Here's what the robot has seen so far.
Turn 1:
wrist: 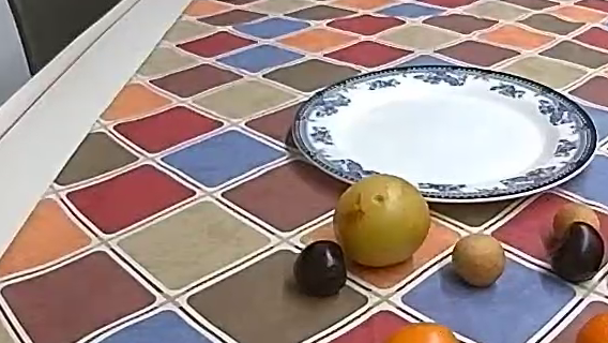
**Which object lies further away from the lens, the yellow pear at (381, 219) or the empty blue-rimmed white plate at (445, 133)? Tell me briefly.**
The empty blue-rimmed white plate lies farther out.

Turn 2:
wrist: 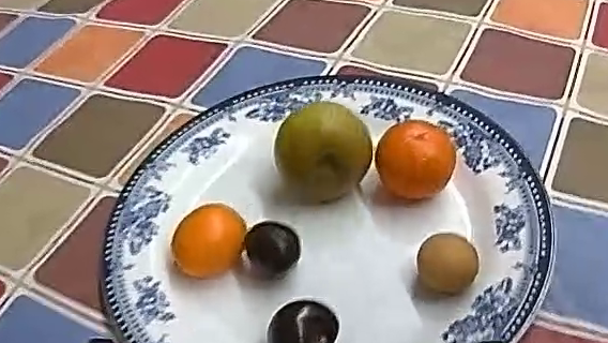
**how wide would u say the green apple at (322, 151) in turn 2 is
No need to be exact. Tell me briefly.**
5 centimeters wide.

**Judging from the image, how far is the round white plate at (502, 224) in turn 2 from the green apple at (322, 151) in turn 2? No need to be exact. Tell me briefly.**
9 centimeters

